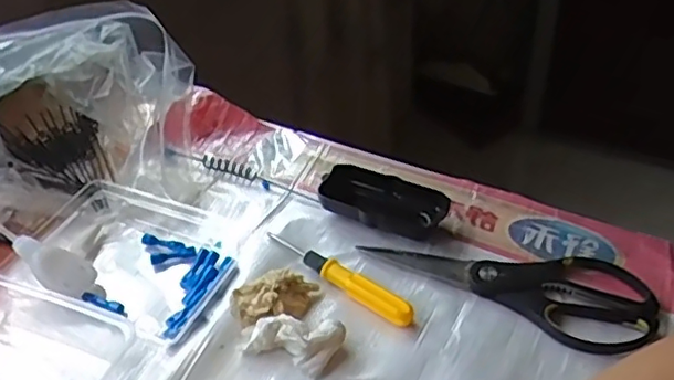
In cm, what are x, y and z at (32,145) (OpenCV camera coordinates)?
(-30.8, -4.5, 66.4)

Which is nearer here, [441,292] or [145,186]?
[441,292]

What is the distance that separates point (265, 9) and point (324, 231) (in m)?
1.115

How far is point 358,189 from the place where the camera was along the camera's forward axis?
59.4 cm

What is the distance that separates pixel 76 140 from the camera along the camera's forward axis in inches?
26.38

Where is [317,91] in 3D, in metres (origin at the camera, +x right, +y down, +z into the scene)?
(-0.052, -0.267, 1.770)

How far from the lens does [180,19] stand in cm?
166.0

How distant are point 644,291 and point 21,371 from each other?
46.2 cm

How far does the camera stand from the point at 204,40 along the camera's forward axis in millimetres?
1679

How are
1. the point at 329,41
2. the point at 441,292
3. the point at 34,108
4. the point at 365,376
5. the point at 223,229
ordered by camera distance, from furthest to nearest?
1. the point at 329,41
2. the point at 34,108
3. the point at 223,229
4. the point at 441,292
5. the point at 365,376

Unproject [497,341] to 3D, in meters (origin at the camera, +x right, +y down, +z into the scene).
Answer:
(0.116, 0.109, 0.472)

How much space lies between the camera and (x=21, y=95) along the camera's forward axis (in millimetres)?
720

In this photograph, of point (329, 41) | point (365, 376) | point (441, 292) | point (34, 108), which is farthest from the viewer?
point (329, 41)

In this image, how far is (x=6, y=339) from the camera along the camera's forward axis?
1.615 feet

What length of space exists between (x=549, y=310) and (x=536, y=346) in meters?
0.030

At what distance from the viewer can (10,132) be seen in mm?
684

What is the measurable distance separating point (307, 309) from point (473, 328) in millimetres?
125

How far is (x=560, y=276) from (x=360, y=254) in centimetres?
15.7

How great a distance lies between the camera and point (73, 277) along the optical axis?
510mm

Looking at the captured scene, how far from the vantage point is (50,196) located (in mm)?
586

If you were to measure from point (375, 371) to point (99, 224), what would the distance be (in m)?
0.282

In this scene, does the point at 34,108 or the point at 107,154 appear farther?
the point at 34,108

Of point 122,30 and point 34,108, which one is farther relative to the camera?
point 34,108
